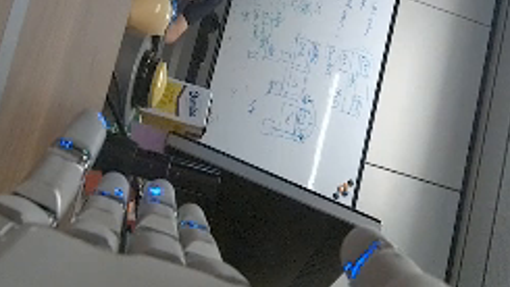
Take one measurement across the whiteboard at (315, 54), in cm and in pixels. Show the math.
Physical span ≈ 75.0 cm
Opposite edges: (223, 33), (384, 70)
Apparent span = √((384 - 223)² + (70 - 33)²) = 165 px
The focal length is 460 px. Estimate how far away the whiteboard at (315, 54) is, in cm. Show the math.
Distance from the camera = focal length · physical span / apparent span = 460 · 75.0 / 165 = 209.1 cm
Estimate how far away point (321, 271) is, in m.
0.823
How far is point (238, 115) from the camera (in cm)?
200.5
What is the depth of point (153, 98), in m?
0.700
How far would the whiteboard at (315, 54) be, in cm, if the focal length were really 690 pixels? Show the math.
Distance from the camera = focal length · physical span / apparent span = 690 · 75.0 / 165 = 313.6 cm
